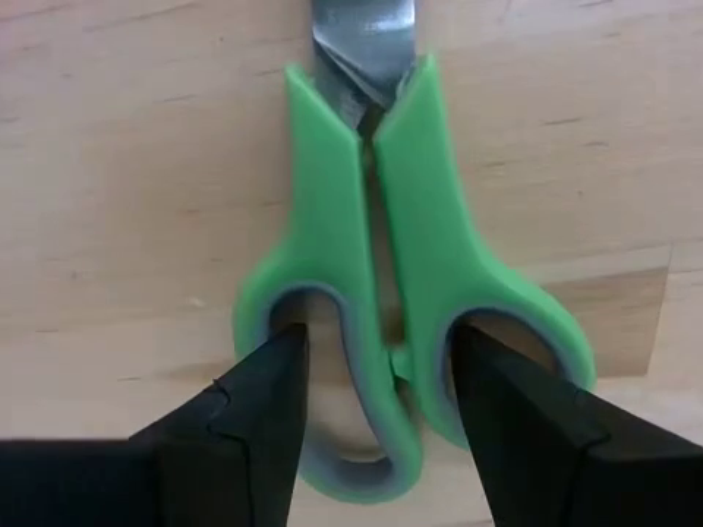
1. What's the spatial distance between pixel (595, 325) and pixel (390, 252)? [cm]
5.0 centimeters.
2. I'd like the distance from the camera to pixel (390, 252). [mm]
97 millimeters.
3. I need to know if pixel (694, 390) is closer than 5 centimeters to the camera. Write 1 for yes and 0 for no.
0
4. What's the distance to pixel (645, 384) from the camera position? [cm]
11.5 centimeters.
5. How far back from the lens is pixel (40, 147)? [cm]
8.0 centimeters.
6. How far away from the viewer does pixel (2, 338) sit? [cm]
10.1 centimeters.
